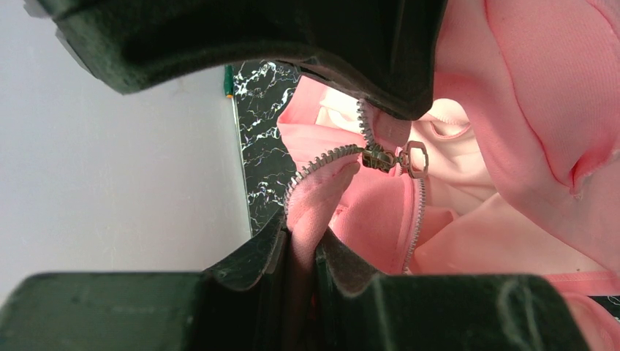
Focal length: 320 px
(1) The zipper teeth at (322, 158) is how far from the camera, in cm?
Solution: approximately 11.0 cm
(2) Which has the larger distance to the camera, the point at (200, 153) or the slider at (379, 158)?
Solution: the point at (200, 153)
(3) If I'm looking through this camera, how far away is the point at (407, 284), in cm?
Solution: approximately 3.3 cm
(4) Please estimate how far the zipper teeth at (322, 158) lies from the point at (553, 70). Use cm.
Solution: approximately 11.4 cm
(5) Is the point at (420, 29) located more distant from the camera compared to the point at (526, 34)?
Solution: nope
(6) Find the real distance, not the image one, between the point at (407, 284) and the slider at (379, 158). Use cm.
Solution: approximately 9.9 cm
